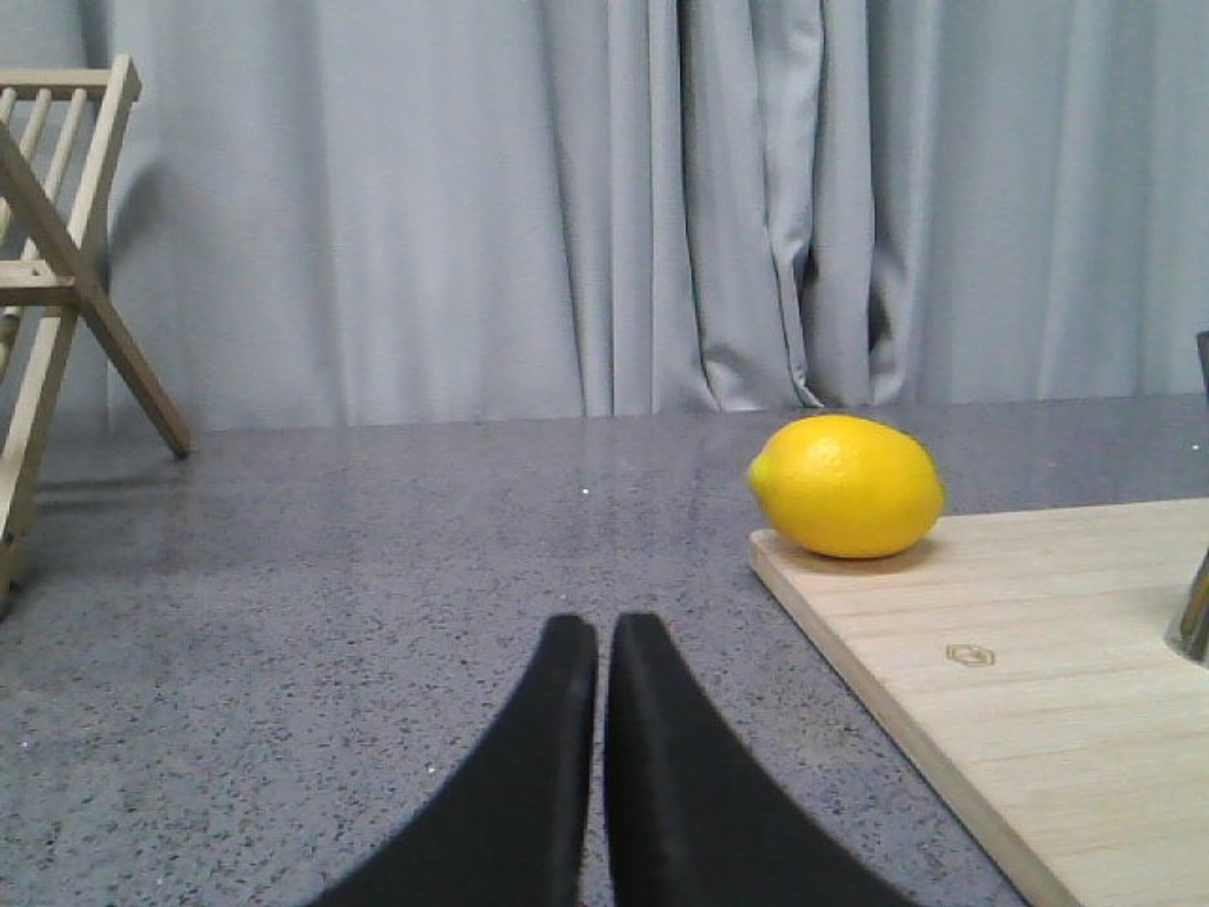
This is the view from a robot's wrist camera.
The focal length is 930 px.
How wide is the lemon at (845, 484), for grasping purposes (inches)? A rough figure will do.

Just about 3 in.

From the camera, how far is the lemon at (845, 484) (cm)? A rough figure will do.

40 cm.

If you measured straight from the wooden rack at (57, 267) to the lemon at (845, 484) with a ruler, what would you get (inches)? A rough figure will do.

16 in

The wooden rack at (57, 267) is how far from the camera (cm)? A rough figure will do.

49 cm, roughly.

